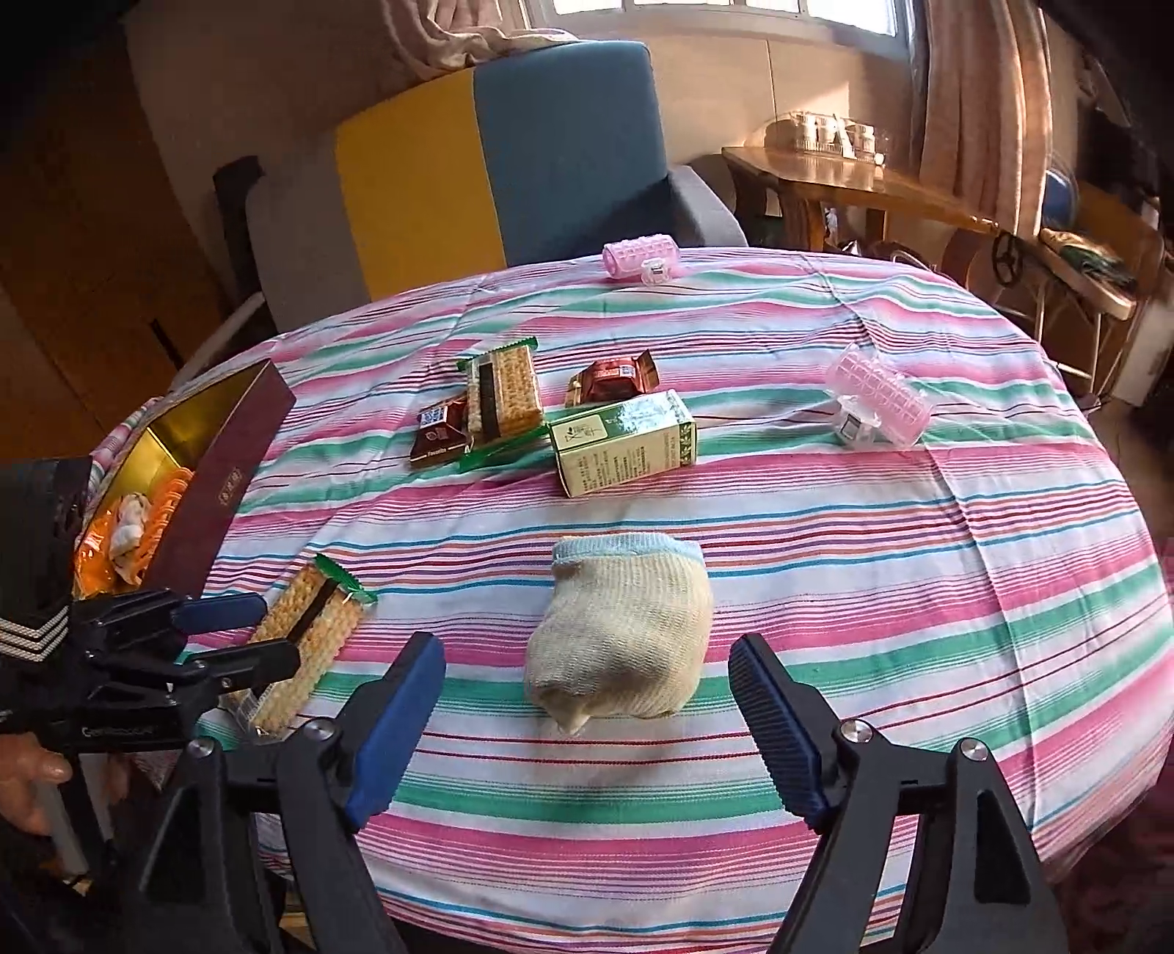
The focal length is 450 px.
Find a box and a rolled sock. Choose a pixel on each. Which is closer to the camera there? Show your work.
Box: pixel (212, 470), depth ≈ 25.9 cm
Rolled sock: pixel (620, 635), depth ≈ 12.3 cm
Depths: 12.3 < 25.9
Closer to the camera: rolled sock
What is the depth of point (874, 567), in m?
0.18
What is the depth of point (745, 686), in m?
0.10
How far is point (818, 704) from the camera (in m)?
0.08
